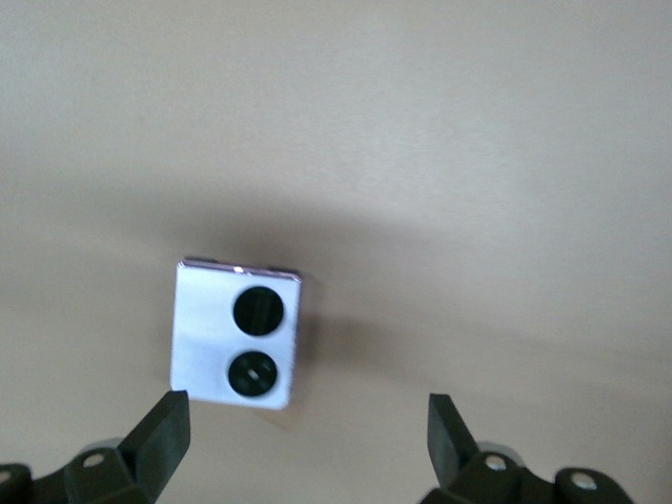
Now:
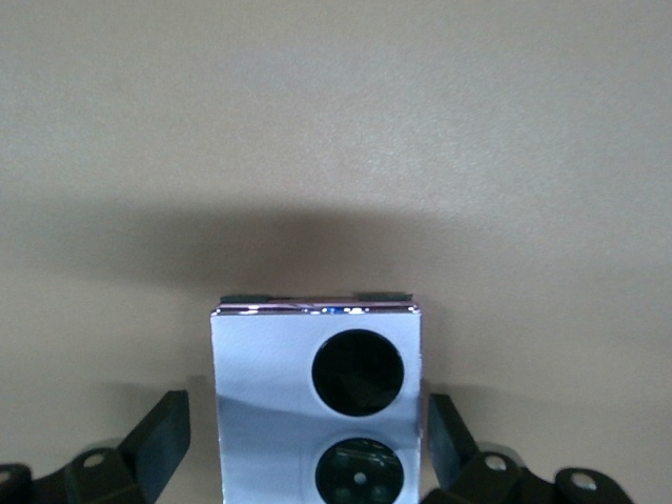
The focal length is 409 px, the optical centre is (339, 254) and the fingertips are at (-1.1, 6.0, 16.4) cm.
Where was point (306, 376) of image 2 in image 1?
[228, 309]
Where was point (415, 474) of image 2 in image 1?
[286, 377]
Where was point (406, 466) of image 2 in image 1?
[281, 372]
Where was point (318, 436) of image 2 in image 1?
[232, 347]
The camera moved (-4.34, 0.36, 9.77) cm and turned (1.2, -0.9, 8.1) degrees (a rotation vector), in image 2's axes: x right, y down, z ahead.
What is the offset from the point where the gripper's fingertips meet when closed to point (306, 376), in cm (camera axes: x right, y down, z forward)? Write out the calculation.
Same point in image 1: (228, 309)
Lens distortion: small
Corrected for the turn = (228, 309) rotated by (-1.2, 0.9, -8.1) degrees = (244, 332)
Shift in x = 244 - 306 = -62 px
Pixels from centre = 244 - 339 = -95 px
Depth = (focal length × move right - pixels from centre × move ahead) / shift = (409 × (-4.34) - (-95) × 9.77) / (-62) = (-1775.06 - (-928.15)) / (-62) = -846.91 / (-62) = 13.7 cm
Right of the camera = (x - centre x) × depth / focal length = (306 - 339) × 13.7 / 409 = -1.1 cm
Down from the camera = (y - centre y) × depth / focal length = (376 - 254) × 13.7 / 409 = 4.1 cm
Offset = (right, down, depth) - fingertips = (-1.1, 4.1, 13.7) - (-1.1, 6.0, 16.4) = (0.0, -1.9, -2.7) cm
Between the fingers? no
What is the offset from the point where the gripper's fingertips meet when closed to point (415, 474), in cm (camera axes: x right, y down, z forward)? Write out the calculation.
Same point in image 1: (286, 377)
Lens distortion: small
Corrected for the turn = (286, 377) rotated by (-1.2, 0.9, -8.1) degrees = (311, 392)
Shift in x = 311 - 415 = -104 px
Pixels from centre = 311 - 339 = -28 px
Depth = (focal length × move right - pixels from centre × move ahead) / shift = (409 × (-4.34) - (-28) × 9.77) / (-104) = (-1775.06 - (-273.56)) / (-104) = -1501.5 / (-104) = 14.4 cm
Right of the camera = (x - centre x) × depth / focal length = (415 - 339) × 14.4 / 409 = 2.7 cm
Down from the camera = (y - centre y) × depth / focal length = (474 - 254) × 14.4 / 409 = 7.7 cm
Offset = (right, down, depth) - fingertips = (2.7, 7.7, 14.4) - (-1.1, 6.0, 16.4) = (3.8, 1.7, -2.0) cm
Between the fingers? maybe
